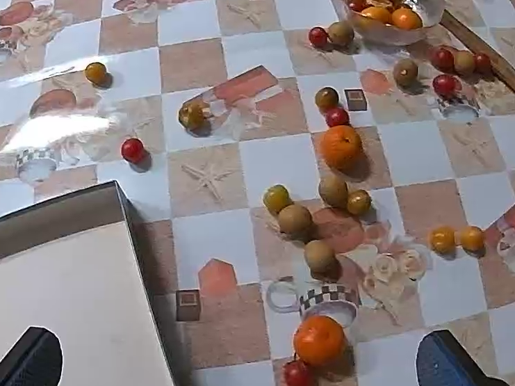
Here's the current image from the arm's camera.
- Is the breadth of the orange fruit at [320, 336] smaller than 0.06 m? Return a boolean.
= True
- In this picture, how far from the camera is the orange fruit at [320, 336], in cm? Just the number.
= 29.6
